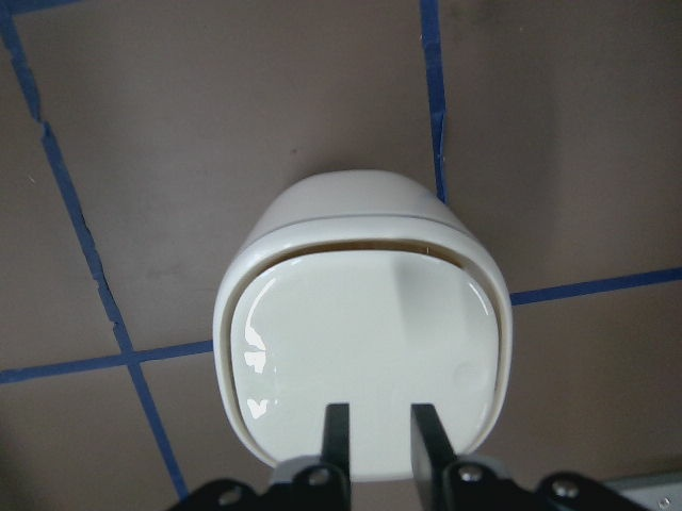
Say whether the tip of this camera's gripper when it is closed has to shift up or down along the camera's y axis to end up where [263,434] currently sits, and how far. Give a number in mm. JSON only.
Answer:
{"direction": "down", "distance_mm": 22}

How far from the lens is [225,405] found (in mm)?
217

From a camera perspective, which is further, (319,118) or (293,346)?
(319,118)

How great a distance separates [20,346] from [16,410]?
0.062 meters

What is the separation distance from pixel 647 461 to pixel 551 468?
0.261ft

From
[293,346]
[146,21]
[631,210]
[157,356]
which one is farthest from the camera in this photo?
[157,356]

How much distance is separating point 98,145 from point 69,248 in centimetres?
7.7

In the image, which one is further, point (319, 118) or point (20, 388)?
point (20, 388)

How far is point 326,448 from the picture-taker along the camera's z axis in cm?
12.9

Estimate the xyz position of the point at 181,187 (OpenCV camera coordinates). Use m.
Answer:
(-0.107, -0.042, 0.317)

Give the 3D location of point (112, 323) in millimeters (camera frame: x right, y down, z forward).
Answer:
(-169, 51, 354)

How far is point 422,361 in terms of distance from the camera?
0.681 ft

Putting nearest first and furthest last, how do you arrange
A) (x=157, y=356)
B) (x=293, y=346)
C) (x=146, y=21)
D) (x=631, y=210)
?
(x=293, y=346) < (x=146, y=21) < (x=631, y=210) < (x=157, y=356)

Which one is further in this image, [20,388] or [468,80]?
[20,388]

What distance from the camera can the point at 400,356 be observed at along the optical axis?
206 mm

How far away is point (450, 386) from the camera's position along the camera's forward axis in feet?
0.696

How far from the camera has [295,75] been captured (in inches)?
11.47

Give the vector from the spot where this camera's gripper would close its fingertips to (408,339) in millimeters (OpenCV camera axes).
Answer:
(15, -24, 44)

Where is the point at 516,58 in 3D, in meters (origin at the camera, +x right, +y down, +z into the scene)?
(0.099, -0.114, 0.288)

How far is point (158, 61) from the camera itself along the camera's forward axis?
28.8 centimetres

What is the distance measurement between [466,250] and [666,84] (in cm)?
20.3

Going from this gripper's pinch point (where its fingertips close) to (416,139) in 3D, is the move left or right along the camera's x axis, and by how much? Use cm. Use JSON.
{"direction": "right", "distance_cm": 3.2}

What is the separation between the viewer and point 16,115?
299 mm

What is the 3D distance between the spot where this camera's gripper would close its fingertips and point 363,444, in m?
0.068

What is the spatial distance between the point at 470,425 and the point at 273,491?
129 millimetres

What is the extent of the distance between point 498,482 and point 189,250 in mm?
269

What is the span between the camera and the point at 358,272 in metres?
0.193
